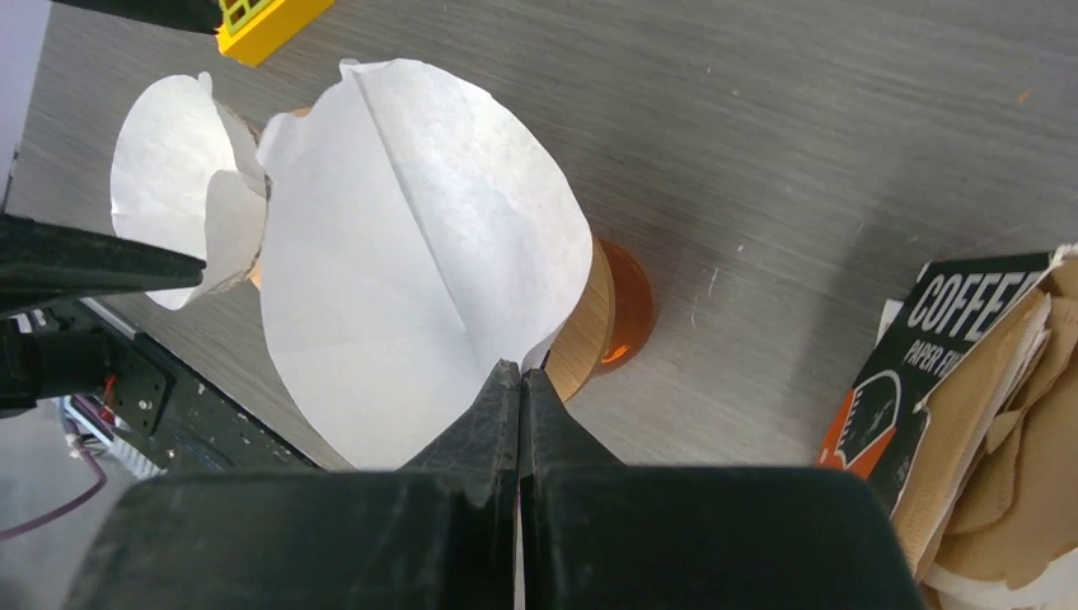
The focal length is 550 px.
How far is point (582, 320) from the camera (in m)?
0.213
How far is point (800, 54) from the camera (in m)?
0.307
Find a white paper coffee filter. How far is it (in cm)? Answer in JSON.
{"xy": [188, 177], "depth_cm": 24.0}
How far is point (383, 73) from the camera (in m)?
0.154
